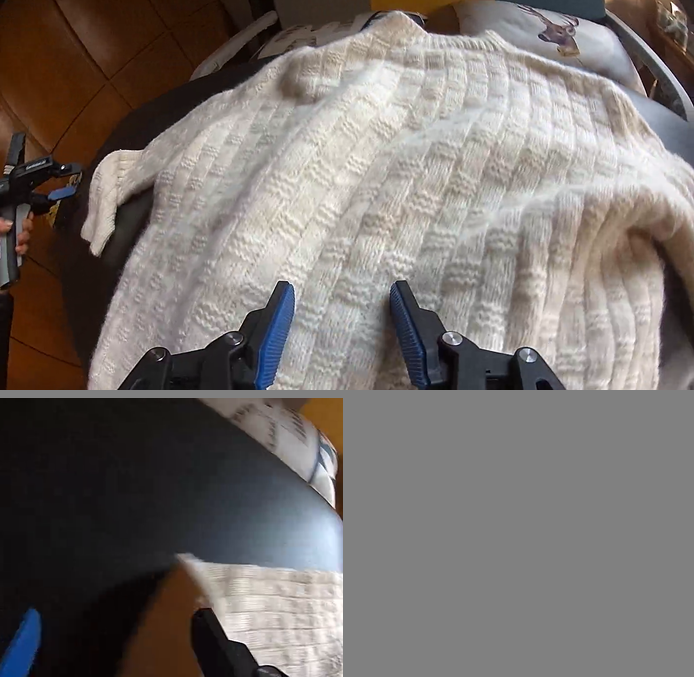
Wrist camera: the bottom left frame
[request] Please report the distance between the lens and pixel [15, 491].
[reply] 21.3 centimetres
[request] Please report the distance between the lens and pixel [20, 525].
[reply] 20.3 centimetres
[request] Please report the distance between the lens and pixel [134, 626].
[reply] 21.0 centimetres
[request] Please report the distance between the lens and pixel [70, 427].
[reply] 26.7 centimetres
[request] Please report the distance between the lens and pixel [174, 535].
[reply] 26.4 centimetres
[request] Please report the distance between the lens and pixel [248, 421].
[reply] 60.3 centimetres
